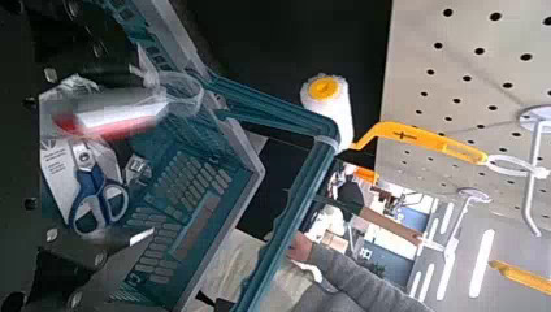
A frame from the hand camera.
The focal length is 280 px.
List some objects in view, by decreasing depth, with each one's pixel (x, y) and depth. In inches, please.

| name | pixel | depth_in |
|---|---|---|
| blue handled scissors | [100, 202] | 12.3 |
| paint roller | [326, 95] | 9.7 |

